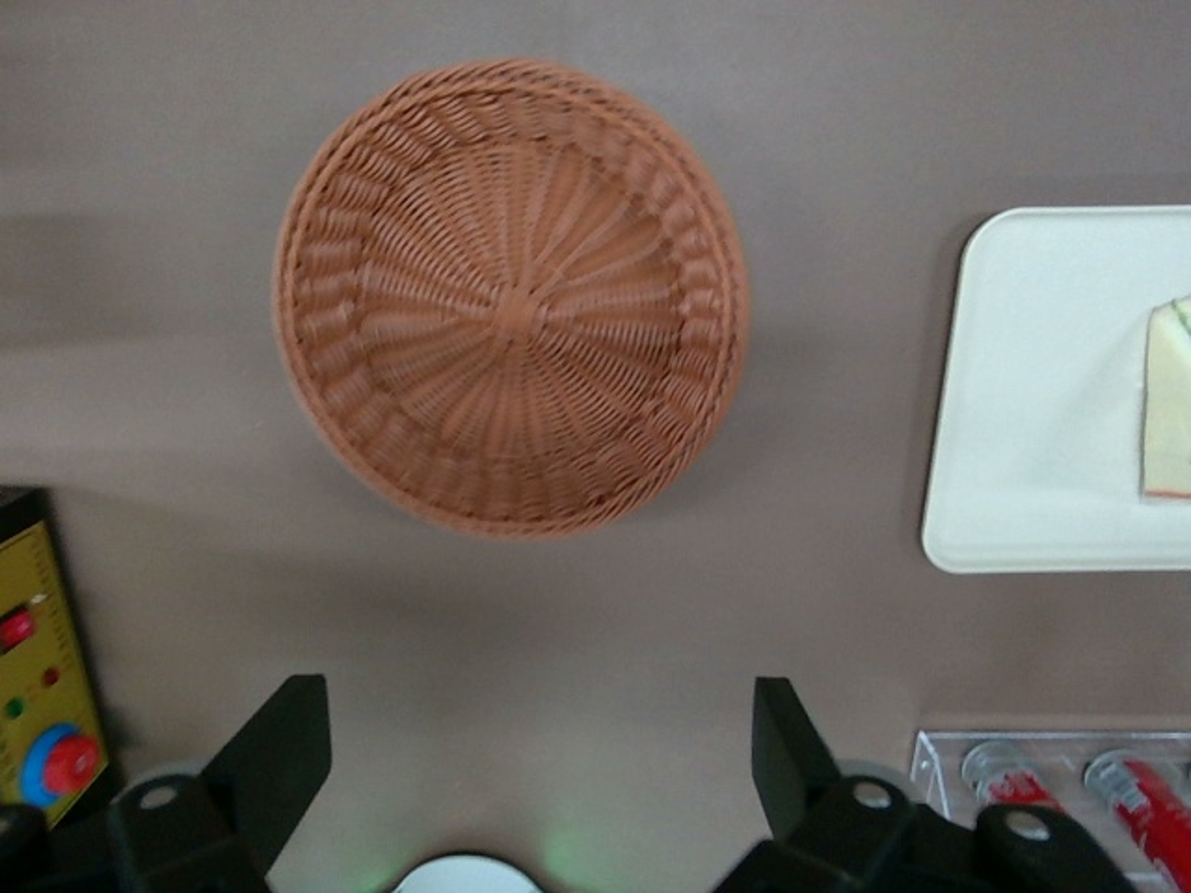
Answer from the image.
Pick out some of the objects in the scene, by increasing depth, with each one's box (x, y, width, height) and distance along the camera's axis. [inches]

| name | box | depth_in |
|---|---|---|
| brown wicker basket | [275, 60, 473, 478] | 18.9 |
| white rectangular tray | [923, 207, 268, 366] | 20.9 |
| yellow control box | [0, 487, 110, 337] | 21.4 |
| red soda can | [1085, 750, 106, 143] | 21.8 |
| red soda can | [960, 740, 104, 71] | 23.3 |

